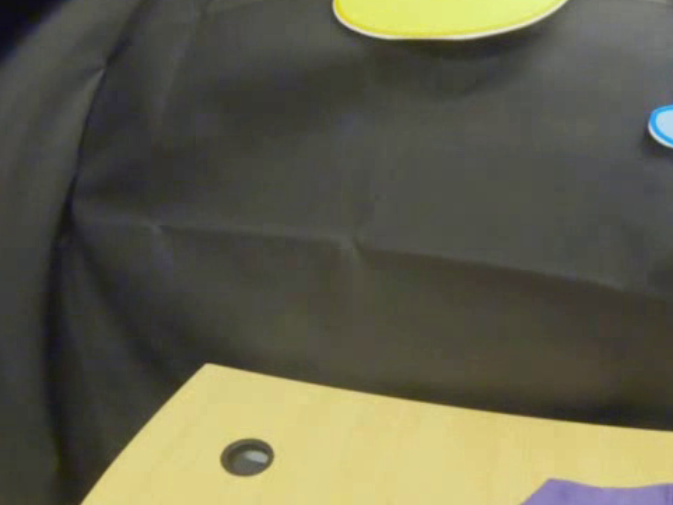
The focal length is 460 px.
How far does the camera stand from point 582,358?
17.40 inches

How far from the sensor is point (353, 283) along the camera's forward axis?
1.835 ft

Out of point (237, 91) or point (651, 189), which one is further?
point (237, 91)

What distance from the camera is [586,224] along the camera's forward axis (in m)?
0.422

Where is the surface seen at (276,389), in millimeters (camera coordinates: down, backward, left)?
(190, -563, 87)

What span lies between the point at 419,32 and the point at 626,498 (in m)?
0.636

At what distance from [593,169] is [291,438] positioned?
0.460 metres

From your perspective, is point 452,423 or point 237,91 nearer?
point 452,423

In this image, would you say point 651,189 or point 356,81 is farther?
point 356,81

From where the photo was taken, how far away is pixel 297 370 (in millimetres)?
629

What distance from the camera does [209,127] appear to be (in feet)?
2.103

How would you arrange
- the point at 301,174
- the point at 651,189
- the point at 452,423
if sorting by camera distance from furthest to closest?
the point at 301,174
the point at 452,423
the point at 651,189

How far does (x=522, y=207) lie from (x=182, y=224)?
503 mm

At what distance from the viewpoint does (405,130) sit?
1.659 ft

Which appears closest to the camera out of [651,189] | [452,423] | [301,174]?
[651,189]

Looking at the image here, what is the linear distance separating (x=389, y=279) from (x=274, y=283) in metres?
0.170

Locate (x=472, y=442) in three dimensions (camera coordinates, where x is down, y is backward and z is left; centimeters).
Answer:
(23.8, -43.5, -14.0)

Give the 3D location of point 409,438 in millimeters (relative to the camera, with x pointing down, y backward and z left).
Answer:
(230, -452, -70)

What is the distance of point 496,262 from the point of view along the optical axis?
1.550 ft

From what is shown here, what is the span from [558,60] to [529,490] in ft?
1.725

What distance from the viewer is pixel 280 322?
62.4 cm

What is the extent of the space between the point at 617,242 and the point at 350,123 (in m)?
0.351

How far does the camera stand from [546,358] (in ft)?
1.517
